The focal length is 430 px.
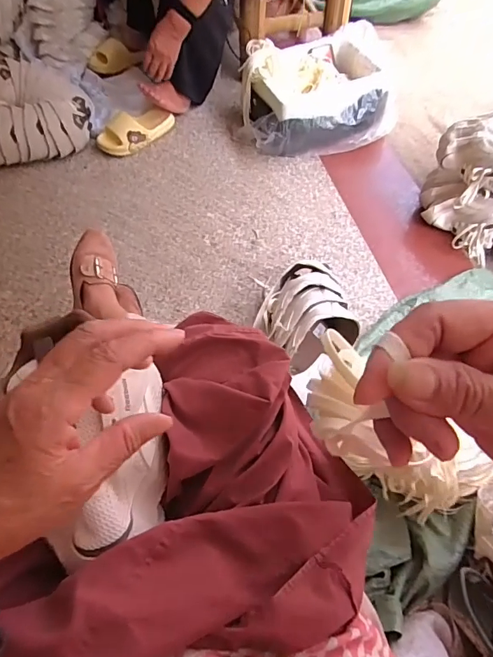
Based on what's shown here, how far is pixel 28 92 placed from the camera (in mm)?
1236

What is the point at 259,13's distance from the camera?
1.297 m

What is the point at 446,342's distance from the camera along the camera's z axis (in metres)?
0.178

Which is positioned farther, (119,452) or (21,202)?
(21,202)

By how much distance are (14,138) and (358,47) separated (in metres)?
1.007

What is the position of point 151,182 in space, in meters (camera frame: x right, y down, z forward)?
(-0.265, -0.409, 1.206)

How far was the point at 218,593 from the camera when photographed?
31.7cm

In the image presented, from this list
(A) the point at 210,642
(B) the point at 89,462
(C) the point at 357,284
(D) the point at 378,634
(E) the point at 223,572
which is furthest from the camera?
(C) the point at 357,284

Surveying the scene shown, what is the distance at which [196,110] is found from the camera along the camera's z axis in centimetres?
137.1

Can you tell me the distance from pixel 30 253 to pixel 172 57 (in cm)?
62.8

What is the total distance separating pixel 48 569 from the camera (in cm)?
36.9

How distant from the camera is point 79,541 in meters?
0.352

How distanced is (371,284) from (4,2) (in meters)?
1.488

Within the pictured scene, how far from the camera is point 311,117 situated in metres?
1.160

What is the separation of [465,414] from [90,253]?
28.26 inches

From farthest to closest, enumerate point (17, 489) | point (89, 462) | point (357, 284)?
1. point (357, 284)
2. point (89, 462)
3. point (17, 489)

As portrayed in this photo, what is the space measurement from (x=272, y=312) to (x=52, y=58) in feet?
4.125

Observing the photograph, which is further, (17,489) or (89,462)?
(89,462)

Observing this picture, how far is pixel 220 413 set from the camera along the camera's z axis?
39.5 centimetres

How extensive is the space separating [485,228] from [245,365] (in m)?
0.846

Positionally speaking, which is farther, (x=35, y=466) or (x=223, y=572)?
(x=223, y=572)

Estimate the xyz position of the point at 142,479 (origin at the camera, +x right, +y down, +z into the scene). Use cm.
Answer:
(-9.2, 13.4, 38.1)

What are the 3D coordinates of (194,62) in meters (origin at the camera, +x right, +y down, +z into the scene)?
(-0.151, -0.774, 1.253)
